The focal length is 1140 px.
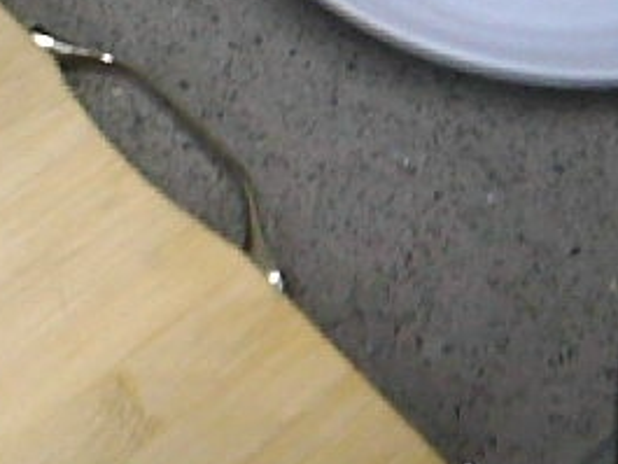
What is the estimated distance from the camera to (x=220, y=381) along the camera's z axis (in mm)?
279

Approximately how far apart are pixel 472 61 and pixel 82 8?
120 mm

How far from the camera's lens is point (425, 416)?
0.29 meters

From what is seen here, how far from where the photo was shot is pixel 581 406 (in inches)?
11.58

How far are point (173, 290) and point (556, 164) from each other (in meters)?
0.12

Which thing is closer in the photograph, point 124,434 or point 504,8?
point 124,434

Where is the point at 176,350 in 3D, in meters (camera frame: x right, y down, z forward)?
(-0.033, 0.029, 0.282)

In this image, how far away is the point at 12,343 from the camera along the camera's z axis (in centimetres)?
28.1

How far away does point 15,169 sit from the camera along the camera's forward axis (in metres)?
0.30

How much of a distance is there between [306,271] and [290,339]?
0.03 metres

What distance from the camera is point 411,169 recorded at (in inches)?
12.72

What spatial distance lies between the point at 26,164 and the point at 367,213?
93 mm

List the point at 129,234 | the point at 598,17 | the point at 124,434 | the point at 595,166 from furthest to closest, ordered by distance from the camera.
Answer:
1. the point at 598,17
2. the point at 595,166
3. the point at 129,234
4. the point at 124,434

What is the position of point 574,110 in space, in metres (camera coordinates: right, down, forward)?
(0.077, -0.035, 0.333)

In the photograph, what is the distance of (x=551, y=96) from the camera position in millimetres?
336

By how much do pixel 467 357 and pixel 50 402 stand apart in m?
0.11

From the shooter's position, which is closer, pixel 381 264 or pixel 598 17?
pixel 381 264

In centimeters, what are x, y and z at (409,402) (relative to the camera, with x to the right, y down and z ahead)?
(2.5, 4.3, 29.3)

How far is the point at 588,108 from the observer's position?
1.096 feet

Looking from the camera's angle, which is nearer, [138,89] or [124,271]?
[124,271]

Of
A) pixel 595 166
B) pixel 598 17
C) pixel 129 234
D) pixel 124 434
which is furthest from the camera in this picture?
pixel 598 17

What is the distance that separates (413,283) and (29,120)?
0.11 m

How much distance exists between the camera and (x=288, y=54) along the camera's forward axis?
1.114ft
